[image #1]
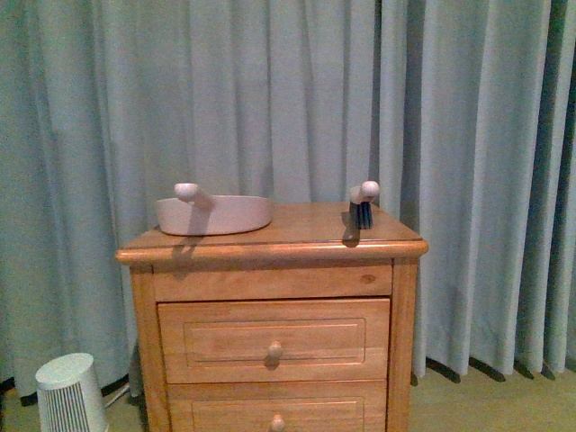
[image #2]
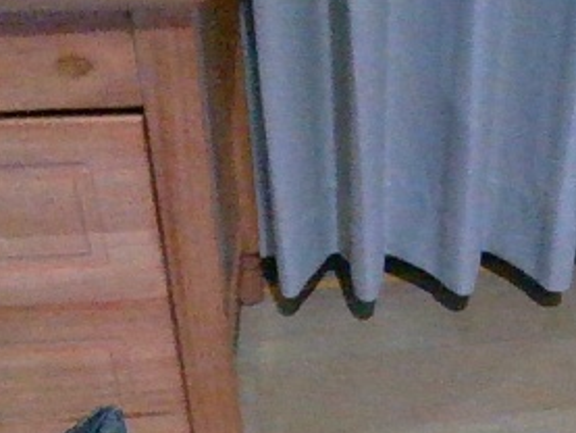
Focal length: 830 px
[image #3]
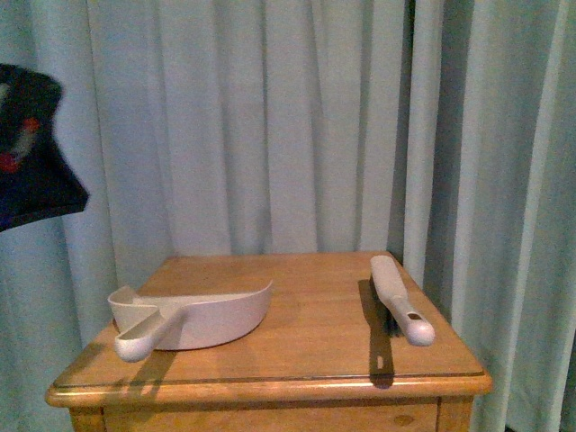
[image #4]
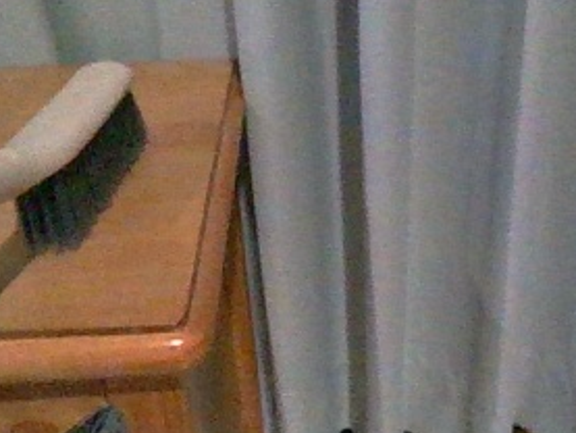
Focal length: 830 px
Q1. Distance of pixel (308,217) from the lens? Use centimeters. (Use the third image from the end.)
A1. 94.6cm

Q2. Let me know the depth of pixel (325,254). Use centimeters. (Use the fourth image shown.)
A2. 86.3cm

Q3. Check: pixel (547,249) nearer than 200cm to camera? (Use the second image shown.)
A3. yes

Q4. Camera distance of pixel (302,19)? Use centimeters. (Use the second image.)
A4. 85.3cm

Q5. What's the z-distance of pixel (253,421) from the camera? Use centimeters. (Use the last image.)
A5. 94.9cm

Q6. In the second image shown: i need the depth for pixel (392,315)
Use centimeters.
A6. 107.6cm

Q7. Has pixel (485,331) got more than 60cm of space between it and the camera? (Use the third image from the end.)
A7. yes

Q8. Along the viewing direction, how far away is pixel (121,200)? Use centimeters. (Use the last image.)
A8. 52.9cm

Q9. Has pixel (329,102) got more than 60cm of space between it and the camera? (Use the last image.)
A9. yes

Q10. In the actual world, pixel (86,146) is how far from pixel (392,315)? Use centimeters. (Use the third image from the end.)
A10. 58.7cm

